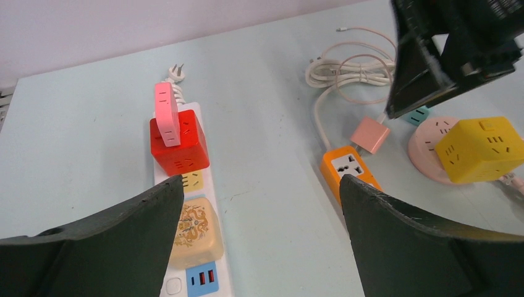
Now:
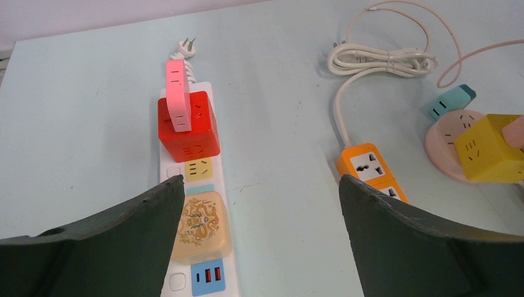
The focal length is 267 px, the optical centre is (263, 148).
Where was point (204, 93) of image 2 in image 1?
[192, 111]
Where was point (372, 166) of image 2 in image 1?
[352, 166]
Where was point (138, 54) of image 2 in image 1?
[131, 82]
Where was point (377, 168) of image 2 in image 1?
[356, 168]
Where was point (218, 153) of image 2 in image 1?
[208, 165]
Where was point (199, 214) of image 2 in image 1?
[190, 218]
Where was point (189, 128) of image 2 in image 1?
[178, 143]
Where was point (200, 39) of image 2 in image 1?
[188, 65]
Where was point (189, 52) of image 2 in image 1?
[178, 77]
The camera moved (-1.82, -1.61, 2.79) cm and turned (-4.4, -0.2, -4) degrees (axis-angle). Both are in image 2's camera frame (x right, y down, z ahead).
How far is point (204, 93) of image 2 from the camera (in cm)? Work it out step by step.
Match in image 1: (192, 111)
Lens distortion: small
With the camera's turn undone = (192, 111) rotated by (4.4, 0.2, 4) degrees = (195, 85)
Shift in x = 195 - 204 = -9 px, too small to triangulate
Estimated depth ≈ 31.8 cm
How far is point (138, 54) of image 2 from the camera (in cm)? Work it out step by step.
Match in image 1: (131, 82)
Lens distortion: small
With the camera's turn undone = (131, 82) rotated by (4.4, 0.2, 4) degrees = (135, 51)
Shift in x = 135 - 138 = -3 px, too small to triangulate
Estimated depth ≈ 48.0 cm
